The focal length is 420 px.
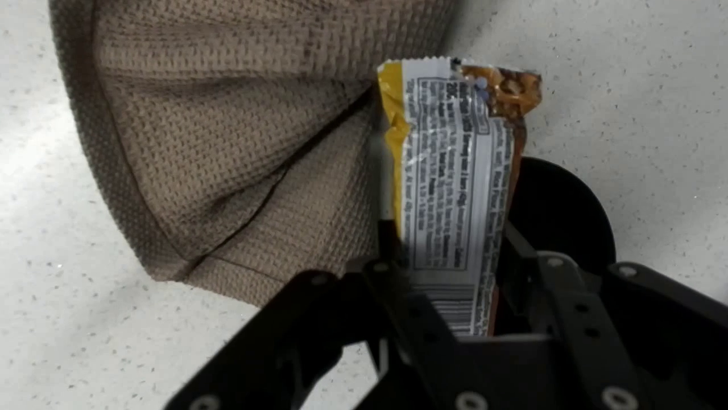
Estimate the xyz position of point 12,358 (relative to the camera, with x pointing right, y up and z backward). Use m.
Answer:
(-0.189, -0.084, -0.220)

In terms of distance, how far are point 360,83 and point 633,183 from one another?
21.8cm

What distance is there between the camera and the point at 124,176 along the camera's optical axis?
8.36 inches

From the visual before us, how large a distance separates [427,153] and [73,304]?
0.212 m

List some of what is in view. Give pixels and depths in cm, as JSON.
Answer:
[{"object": "yellow-orange packet", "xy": [449, 194], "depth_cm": 13.5}]

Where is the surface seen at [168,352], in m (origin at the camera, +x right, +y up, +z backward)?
(-0.114, -0.087, -0.237)

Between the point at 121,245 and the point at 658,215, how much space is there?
1.148 feet

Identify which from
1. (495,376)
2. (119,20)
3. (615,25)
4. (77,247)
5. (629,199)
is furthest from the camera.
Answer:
(629,199)

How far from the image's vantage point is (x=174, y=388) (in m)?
0.241

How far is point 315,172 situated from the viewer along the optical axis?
0.226m

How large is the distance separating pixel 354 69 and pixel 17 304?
0.214 metres

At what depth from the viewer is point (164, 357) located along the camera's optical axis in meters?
0.237

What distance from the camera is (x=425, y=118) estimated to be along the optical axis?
0.131 metres

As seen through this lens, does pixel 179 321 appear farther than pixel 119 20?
Yes

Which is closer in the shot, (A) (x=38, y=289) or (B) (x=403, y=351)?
(B) (x=403, y=351)

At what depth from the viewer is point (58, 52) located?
188 mm

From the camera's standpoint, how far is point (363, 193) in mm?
223

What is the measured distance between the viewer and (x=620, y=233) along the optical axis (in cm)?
29.4
